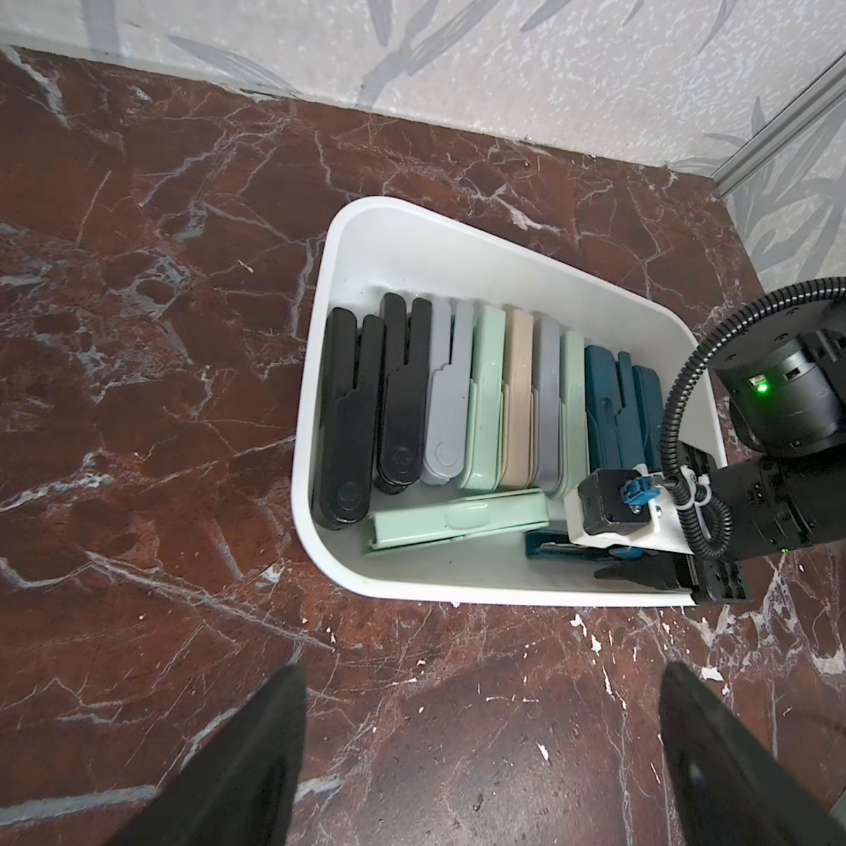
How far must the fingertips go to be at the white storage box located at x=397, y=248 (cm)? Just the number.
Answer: 32.4
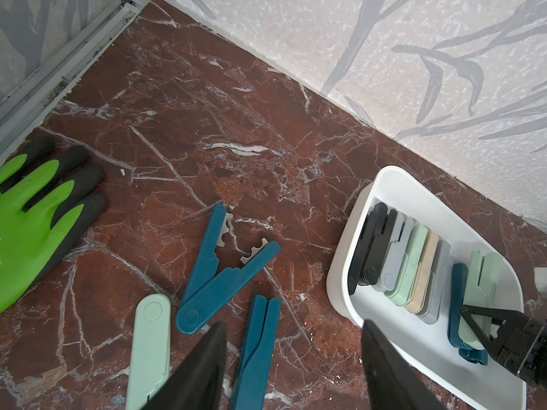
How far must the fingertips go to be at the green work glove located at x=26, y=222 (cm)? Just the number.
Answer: 28.7
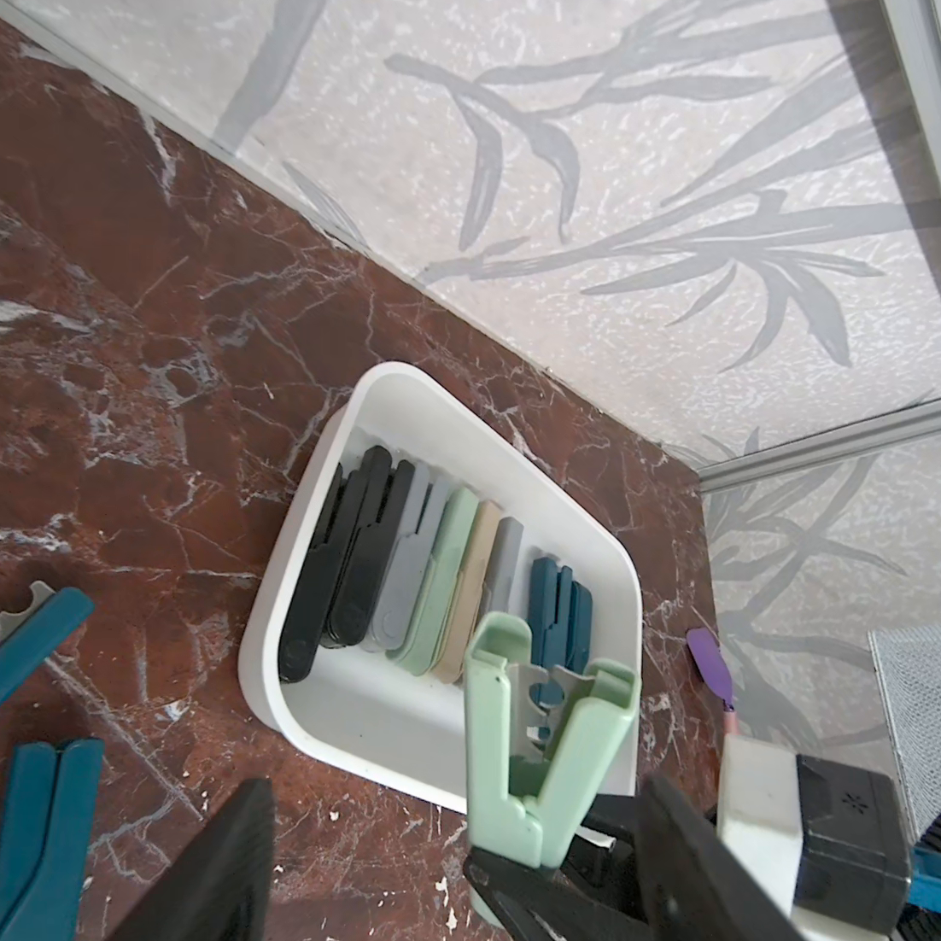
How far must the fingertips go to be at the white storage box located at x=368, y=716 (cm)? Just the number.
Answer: 32.9
